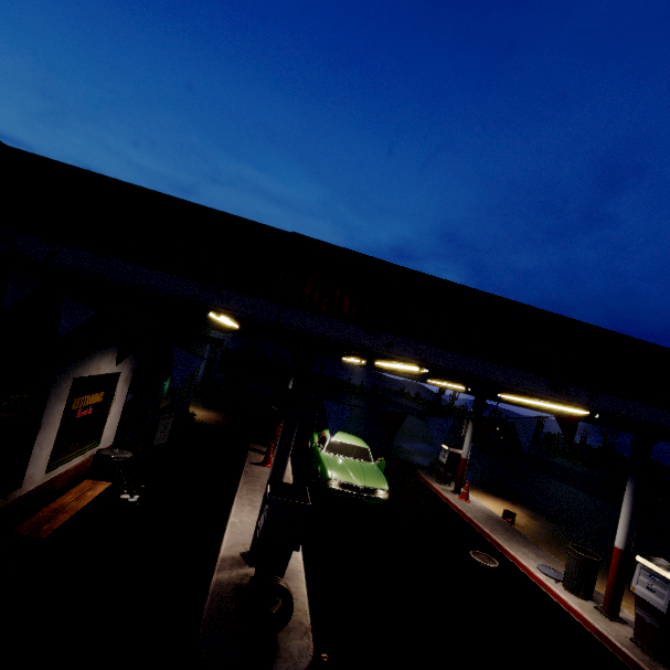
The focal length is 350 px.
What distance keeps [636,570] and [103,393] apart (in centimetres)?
1095

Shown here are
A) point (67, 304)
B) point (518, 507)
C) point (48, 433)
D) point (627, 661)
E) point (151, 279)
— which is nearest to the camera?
point (151, 279)

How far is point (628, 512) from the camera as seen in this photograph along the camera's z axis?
24.1 feet

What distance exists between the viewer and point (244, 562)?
5869 millimetres

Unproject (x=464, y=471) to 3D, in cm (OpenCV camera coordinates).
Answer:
(493, 524, 1340)

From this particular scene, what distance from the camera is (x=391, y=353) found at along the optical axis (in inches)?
126

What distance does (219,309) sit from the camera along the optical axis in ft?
9.74

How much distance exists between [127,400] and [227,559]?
4.72 metres

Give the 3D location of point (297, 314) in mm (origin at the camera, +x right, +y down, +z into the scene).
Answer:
(-325, -177, 3076)

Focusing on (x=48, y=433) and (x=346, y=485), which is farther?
(x=346, y=485)

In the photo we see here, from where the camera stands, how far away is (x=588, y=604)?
7.49 metres

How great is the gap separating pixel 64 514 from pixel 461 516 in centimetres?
1091

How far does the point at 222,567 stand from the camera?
5.58 metres

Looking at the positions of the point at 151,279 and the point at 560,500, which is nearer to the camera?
the point at 151,279

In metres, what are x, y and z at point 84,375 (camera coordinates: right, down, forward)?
(-4.32, 0.72, 6.03)

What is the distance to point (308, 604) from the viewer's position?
555cm

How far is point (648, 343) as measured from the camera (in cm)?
355

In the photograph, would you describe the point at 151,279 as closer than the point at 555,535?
Yes

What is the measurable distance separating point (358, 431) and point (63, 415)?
1912 centimetres

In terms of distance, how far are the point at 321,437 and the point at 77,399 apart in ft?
28.1

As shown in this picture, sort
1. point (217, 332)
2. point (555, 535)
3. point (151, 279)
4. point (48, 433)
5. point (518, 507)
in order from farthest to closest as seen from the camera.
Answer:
point (217, 332) → point (518, 507) → point (555, 535) → point (48, 433) → point (151, 279)

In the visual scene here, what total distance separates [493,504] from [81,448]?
13.9 meters

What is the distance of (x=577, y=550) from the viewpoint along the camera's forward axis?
823 centimetres
